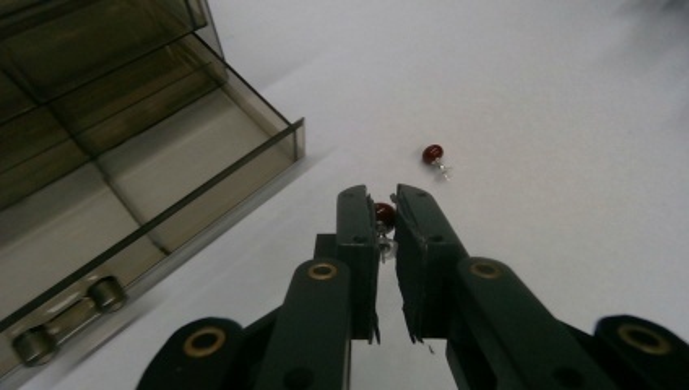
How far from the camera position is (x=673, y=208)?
0.18 meters

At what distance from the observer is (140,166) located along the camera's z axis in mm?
172

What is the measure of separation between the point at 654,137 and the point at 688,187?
0.03 metres

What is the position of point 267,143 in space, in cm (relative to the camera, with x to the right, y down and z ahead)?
(-3.3, -2.2, 14.9)

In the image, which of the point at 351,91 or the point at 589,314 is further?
the point at 351,91

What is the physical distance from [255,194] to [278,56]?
0.315ft

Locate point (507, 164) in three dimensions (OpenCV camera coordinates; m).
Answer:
(0.087, -0.016, 0.188)

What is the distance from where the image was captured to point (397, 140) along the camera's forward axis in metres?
0.19

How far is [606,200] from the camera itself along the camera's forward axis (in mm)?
182

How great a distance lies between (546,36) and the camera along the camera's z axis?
0.24 metres

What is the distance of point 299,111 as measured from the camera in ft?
0.64

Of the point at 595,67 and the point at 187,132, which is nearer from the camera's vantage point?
the point at 187,132

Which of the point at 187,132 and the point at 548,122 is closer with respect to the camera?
the point at 187,132

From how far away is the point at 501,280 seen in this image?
0.216 feet

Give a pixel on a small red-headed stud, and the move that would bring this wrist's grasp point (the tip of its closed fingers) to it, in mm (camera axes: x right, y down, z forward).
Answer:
[384, 215], offset (1, -2, -21)

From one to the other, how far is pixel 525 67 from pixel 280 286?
0.20 m

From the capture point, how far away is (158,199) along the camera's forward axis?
0.16 meters

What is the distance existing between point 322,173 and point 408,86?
3.12 inches
